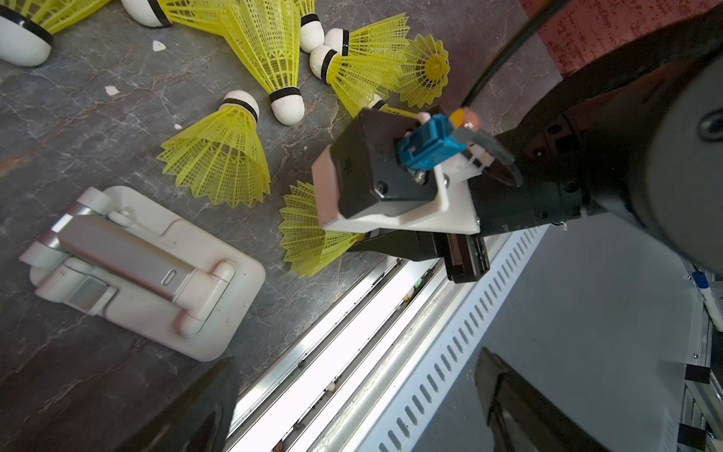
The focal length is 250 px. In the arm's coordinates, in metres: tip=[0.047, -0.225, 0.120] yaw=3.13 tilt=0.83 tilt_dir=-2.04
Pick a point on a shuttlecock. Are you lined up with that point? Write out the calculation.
Shuttlecock: pixel (214, 157)
Spot straight below the gripper: (294, 330)
Gap right in the picture ≈ -0.067 m
Gap up in the picture ≈ 0.117 m
Picture right, in the arm's axes = (cos(yaw), sin(yaw)) = (cos(3.13), sin(3.13)) = (-1.000, 0.012)
Picture up, in the arm's axes = (-sin(yaw), cos(yaw)) = (-0.012, -1.000)
Move = gap right × picture right + gap up × picture up = -0.067 × (-1.000, 0.012) + 0.117 × (-0.012, -1.000) = (0.066, -0.118) m
New position = tip + move = (0.047, -0.225) + (0.066, -0.118) = (0.113, -0.343) m
Length of the move = √(0.066² + (-0.118)²) = 0.135 m
Lined up (within 0.02 m)? 0.135 ≥ 0.02, so no
